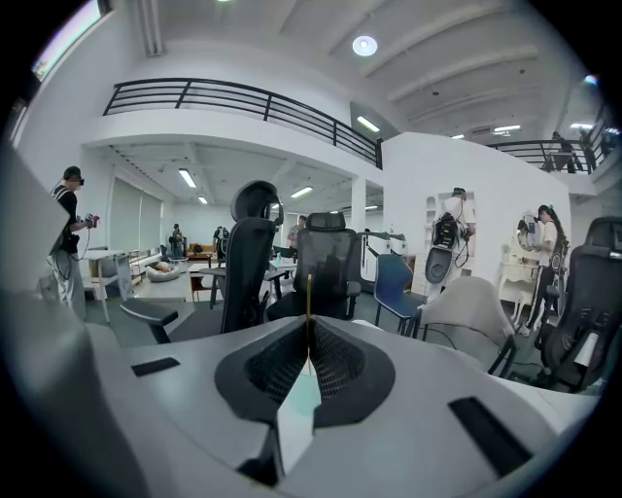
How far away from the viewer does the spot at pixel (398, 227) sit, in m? 2.87
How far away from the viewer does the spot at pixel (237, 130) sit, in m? 1.69
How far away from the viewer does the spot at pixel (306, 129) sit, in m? 2.40
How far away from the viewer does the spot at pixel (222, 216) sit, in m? 5.72
